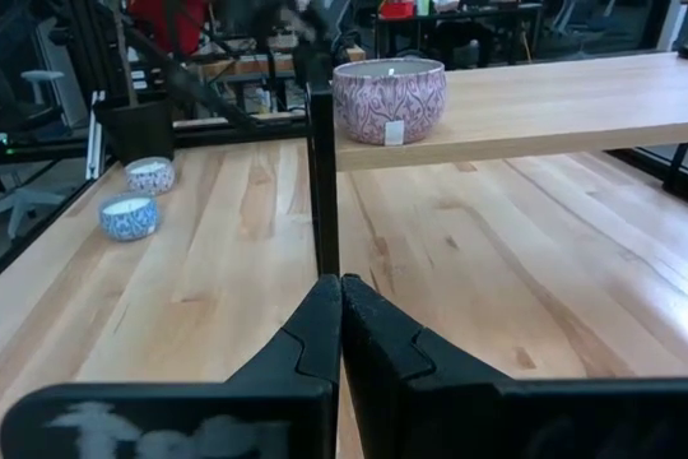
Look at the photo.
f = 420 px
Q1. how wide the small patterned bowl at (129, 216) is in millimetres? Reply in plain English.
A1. Best guess: 59 millimeters.

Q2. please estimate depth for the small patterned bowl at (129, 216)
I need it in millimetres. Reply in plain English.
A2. Somewhere near 440 millimeters.

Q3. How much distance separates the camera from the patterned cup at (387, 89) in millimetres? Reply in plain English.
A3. Somewhere near 201 millimeters.

